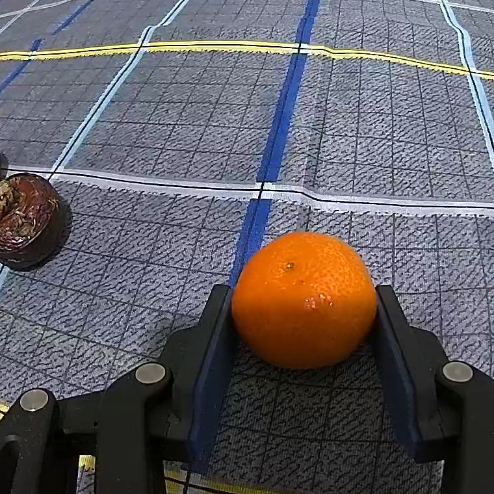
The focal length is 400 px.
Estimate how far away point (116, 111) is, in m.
0.19
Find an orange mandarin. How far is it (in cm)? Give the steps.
Position in the image: (304, 298)
Opposite edges: (231, 300), (375, 300)
Apparent size = 375 - 231 = 144 px
Physical size ≈ 3.7 cm
Distance = focal length × physical size / apparent size = 400 × 3.7 / 144 = 10.3 cm
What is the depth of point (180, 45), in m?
0.23
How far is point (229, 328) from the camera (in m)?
0.10
